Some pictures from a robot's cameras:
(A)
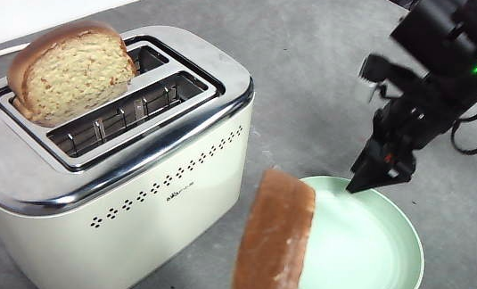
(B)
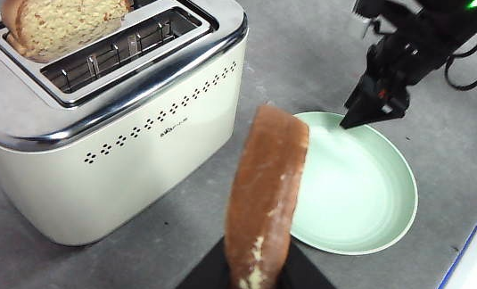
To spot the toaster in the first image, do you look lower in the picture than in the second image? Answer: yes
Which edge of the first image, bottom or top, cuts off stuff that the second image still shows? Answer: bottom
